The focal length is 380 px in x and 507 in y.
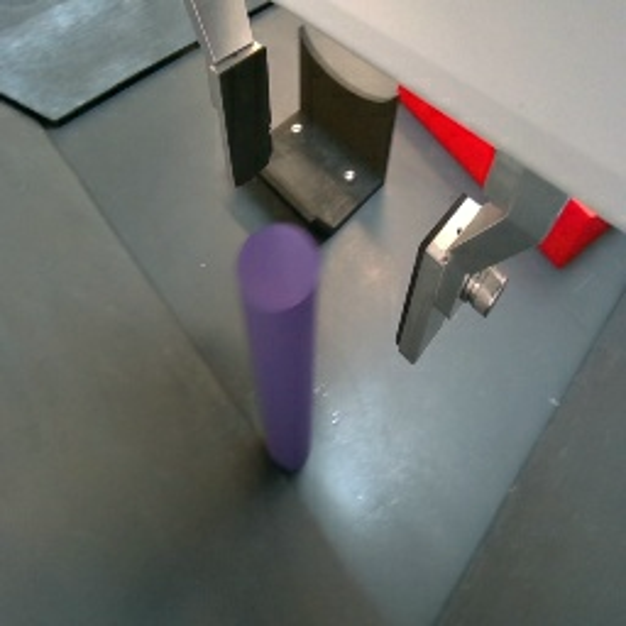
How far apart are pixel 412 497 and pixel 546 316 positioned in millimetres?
170

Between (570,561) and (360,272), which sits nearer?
(570,561)

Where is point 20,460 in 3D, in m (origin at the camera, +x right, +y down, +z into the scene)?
(-0.123, 0.048, 0.163)

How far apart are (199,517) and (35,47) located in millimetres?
432

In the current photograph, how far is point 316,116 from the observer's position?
0.402 m

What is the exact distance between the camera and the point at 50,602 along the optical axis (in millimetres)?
136

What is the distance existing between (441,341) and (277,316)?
206mm

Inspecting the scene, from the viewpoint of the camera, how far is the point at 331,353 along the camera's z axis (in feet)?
0.992

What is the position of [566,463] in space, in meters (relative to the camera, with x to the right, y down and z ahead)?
(0.165, 0.072, 0.240)

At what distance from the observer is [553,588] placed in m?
0.196

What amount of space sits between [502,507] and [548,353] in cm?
11.3

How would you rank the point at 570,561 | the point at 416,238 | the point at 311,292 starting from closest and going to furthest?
the point at 311,292 → the point at 570,561 → the point at 416,238

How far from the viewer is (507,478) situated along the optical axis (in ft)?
0.859

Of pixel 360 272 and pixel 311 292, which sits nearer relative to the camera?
pixel 311 292

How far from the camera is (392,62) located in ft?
0.252

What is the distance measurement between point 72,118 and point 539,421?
0.511 m

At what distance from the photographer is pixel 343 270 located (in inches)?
13.26

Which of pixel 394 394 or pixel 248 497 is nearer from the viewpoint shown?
pixel 248 497

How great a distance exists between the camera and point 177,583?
0.165m

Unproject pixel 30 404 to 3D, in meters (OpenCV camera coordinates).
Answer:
(-0.134, 0.034, 0.183)

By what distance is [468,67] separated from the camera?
0.220 feet

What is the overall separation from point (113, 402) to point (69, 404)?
2.2 centimetres

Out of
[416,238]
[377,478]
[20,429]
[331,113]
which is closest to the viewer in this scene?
[20,429]
